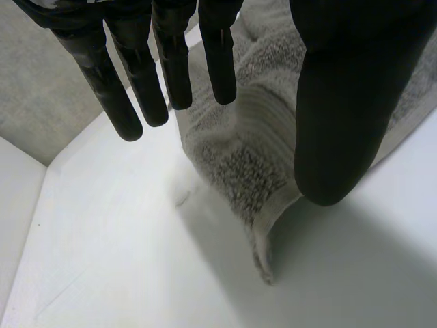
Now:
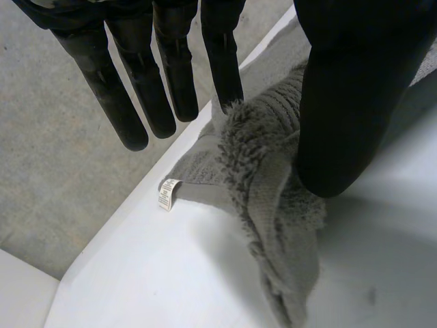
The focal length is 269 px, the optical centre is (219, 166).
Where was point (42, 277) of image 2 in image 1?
[32, 162]
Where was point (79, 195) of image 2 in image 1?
[65, 96]
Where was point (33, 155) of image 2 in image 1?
[20, 50]
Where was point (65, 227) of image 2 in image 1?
[52, 123]
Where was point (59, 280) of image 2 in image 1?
[46, 167]
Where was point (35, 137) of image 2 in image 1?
[22, 32]
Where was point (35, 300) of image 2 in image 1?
[29, 177]
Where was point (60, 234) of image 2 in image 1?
[47, 128]
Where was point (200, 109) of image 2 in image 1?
[185, 32]
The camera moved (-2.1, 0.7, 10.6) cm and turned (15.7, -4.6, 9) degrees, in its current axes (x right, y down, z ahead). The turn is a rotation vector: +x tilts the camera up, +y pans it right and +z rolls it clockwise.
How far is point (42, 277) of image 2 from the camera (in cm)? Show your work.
Match in image 1: (32, 162)
Lens distortion: small
With the camera's turn undone = (32, 162) rotated by (-15.7, 4.6, -9) degrees = (62, 263)
Shift in x = 62 - 42 = 20 px
Pixels from centre = 62 - 219 = -157 px
Depth = (focal length * move right - pixels from centre * move ahead) / shift = (269 * (-2.1) - (-157) * 10.6) / 20 = (-564.9 - (-1664.2)) / 20 = 1099.3 / 20 = 55.0 cm
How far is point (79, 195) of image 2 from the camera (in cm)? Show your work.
Match in image 1: (65, 96)
Lens distortion: small
With the camera's turn undone = (65, 96) rotated by (-15.7, 4.6, -9) degrees = (92, 194)
Shift in x = 92 - 79 = 13 px
Pixels from centre = 92 - 219 = -127 px
Depth = (focal length * move right - pixels from centre * move ahead) / shift = (269 * (-2.1) - (-127) * 10.6) / 13 = (-564.9 - (-1346.2)) / 13 = 781.3 / 13 = 60.1 cm
